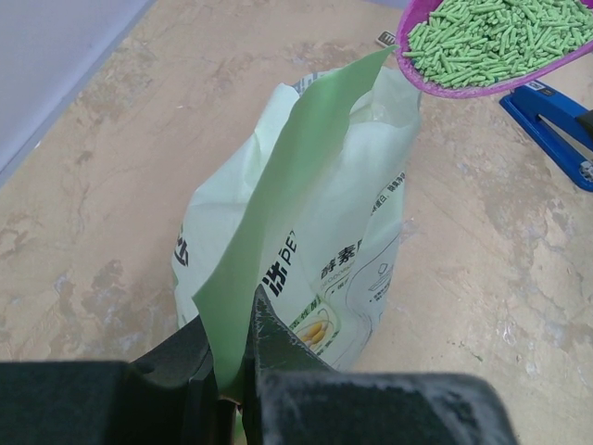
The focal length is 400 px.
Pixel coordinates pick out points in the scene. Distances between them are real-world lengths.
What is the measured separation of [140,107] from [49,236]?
20.1cm

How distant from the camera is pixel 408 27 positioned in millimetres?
157

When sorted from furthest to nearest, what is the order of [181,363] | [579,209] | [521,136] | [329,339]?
[521,136]
[579,209]
[329,339]
[181,363]

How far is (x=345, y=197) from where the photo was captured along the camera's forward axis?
0.631ft

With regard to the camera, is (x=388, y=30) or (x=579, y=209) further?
(x=388, y=30)

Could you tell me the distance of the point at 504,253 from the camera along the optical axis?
42.8 cm

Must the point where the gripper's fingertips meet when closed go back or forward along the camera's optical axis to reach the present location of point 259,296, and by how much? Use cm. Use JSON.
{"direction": "back", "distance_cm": 2.2}

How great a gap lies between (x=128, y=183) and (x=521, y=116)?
0.478 meters

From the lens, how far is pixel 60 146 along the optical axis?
47.5cm

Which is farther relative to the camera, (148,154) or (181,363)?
(148,154)

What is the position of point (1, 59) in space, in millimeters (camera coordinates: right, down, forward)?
(-341, -188, 431)

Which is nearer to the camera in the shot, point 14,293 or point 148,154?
point 14,293

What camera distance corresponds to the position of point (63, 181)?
1.481ft

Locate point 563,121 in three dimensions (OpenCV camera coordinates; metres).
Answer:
(0.291, -0.110, 0.458)

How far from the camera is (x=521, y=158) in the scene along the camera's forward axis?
1.588 ft

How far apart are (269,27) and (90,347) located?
484 millimetres

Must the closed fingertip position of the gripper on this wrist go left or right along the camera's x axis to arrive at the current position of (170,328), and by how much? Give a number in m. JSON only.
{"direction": "left", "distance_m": 0.104}

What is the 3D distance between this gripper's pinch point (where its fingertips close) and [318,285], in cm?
5.3

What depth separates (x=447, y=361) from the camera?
1.238 ft

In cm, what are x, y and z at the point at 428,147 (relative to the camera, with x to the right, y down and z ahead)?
(15.5, -8.9, 48.7)

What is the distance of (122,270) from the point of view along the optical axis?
0.405 meters

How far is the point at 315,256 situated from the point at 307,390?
0.500 ft

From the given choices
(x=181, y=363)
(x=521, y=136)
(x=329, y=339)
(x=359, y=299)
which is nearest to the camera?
(x=181, y=363)

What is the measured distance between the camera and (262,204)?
10.6cm

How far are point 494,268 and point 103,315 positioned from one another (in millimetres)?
399

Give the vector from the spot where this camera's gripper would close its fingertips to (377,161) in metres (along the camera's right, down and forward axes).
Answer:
(0.059, -0.056, 0.052)

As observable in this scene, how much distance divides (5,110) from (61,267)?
21.7cm
